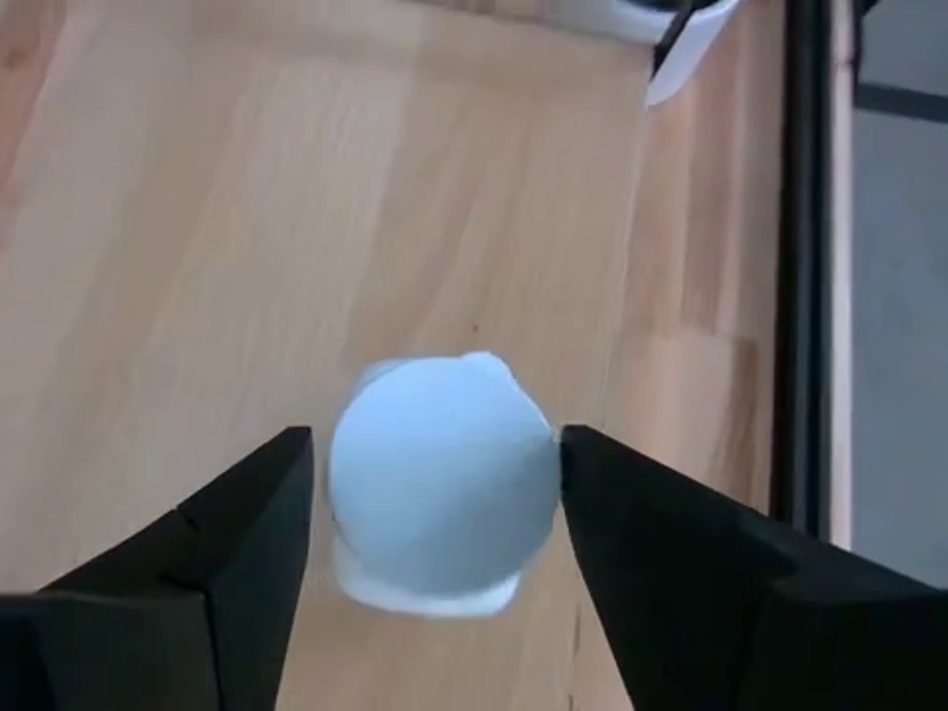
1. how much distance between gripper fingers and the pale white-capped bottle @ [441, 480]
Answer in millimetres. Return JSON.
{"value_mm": 7}
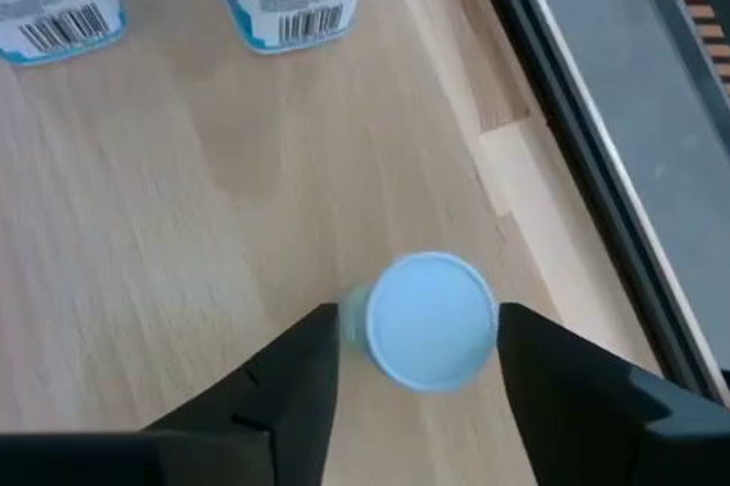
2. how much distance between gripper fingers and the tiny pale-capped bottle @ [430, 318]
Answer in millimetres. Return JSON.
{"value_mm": 12}
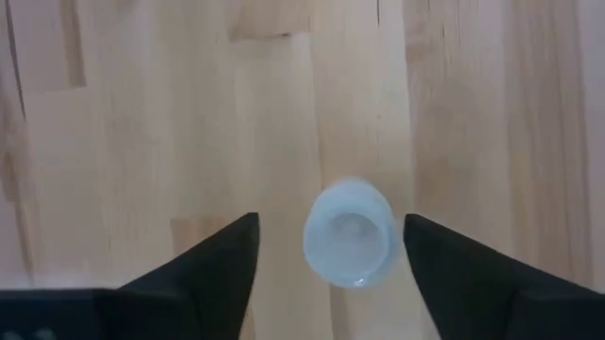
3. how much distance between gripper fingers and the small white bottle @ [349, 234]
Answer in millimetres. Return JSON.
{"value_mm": 20}
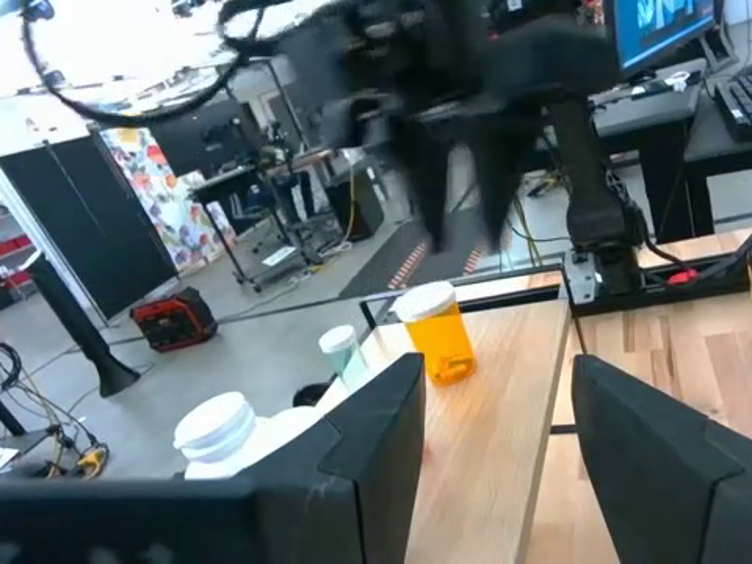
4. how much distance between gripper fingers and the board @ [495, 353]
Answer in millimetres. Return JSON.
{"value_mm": 286}
